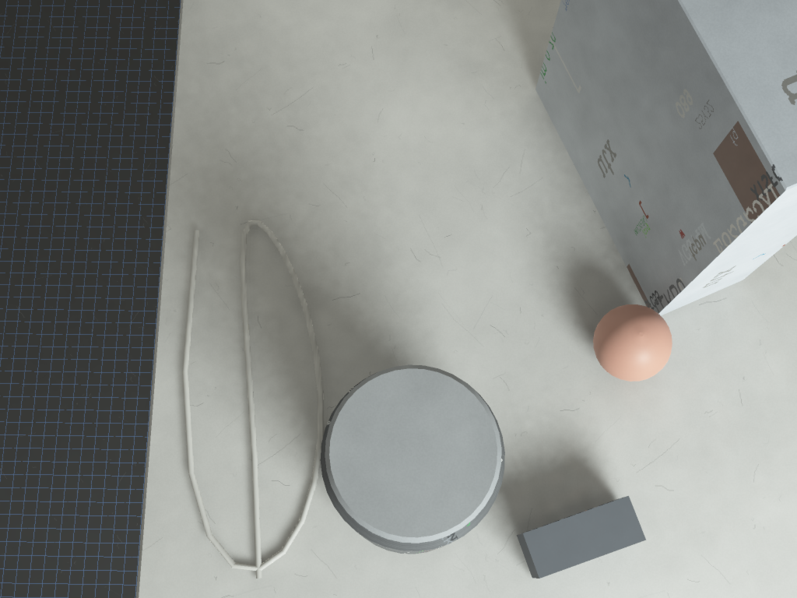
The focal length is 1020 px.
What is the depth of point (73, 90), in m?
1.436
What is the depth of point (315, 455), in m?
0.568
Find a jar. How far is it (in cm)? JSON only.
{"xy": [412, 459], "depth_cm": 43.1}
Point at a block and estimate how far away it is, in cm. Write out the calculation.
Location: (581, 537)
Opposite edges: (524, 558), (636, 517)
Span in the image = sqrt((636 - 524)^2 + (558 - 517)^2) = 119 px
True span: about 6.2 cm
Distance from the camera = focal length * true span / span in the image = 1020 * 6.2 / 119 = 53.1 cm
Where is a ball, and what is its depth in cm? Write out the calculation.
Location: (633, 342)
Opposite edges: (593, 342), (672, 342)
Span in the image = 672 - 593 = 79 px
True span: about 4.2 cm
Distance from the camera = focal length * true span / span in the image = 1020 * 4.2 / 79 = 54.2 cm
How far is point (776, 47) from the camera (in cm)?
40.2
